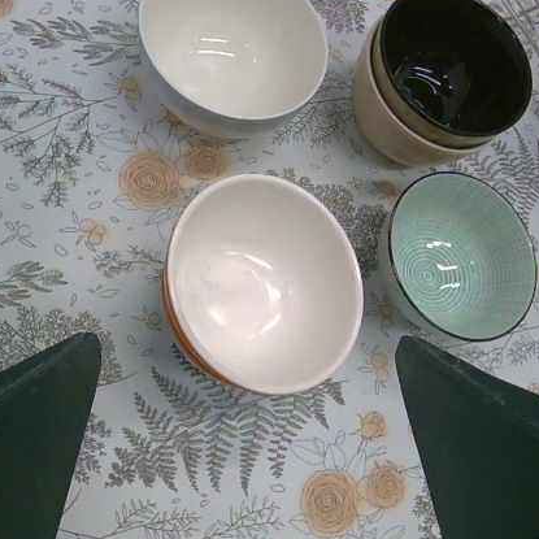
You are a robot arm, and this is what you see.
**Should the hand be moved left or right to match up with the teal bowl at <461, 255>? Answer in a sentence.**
Measured against the claw, the teal bowl at <461, 255> lies right.

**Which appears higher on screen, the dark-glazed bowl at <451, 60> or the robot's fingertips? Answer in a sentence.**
In the frame, the dark-glazed bowl at <451, 60> appears higher than the robot's fingertips.

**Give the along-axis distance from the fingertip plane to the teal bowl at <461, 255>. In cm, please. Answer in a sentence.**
Along the gripper's pointing direction, the teal bowl at <461, 255> lies ahead of the fingertips by 16.8 cm.

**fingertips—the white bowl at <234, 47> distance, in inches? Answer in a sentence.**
Measured at the fingertips, my distance to the white bowl at <234, 47> is 10.6 in.

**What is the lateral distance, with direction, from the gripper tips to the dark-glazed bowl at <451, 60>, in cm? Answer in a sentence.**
For the fingers to line up with the dark-glazed bowl at <451, 60>, the hand should shift 14.5 cm right.

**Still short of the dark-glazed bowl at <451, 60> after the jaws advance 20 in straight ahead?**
no

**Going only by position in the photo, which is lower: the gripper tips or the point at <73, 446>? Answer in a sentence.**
The point at <73, 446> is lower in the photo.

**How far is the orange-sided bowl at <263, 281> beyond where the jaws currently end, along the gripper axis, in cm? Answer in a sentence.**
The along-axis distance from the fingertips to the orange-sided bowl at <263, 281> works out to 12.1 cm.

